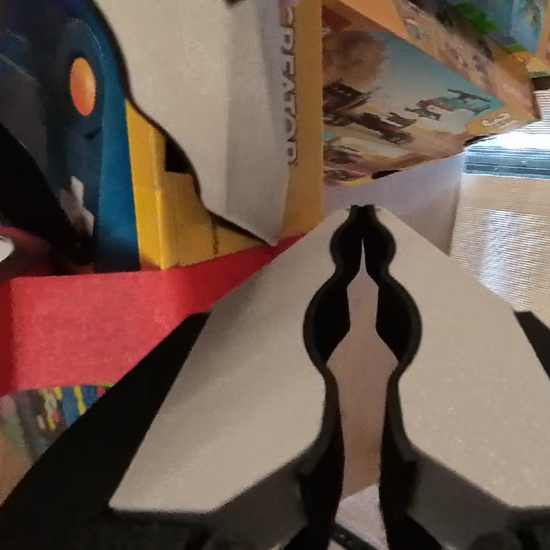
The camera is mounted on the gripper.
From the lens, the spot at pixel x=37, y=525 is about 7.0 cm away.
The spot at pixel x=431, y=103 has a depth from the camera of 33.4 cm.
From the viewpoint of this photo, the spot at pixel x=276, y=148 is 9.7 cm away.
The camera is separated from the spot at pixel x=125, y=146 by 11.9 cm.
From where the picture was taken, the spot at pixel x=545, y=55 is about 37.4 cm away.
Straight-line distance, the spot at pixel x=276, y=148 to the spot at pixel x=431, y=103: 27.6 cm.
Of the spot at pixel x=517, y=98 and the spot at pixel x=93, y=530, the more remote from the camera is the spot at pixel x=517, y=98.
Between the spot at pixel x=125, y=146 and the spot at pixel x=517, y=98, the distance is 33.7 cm.
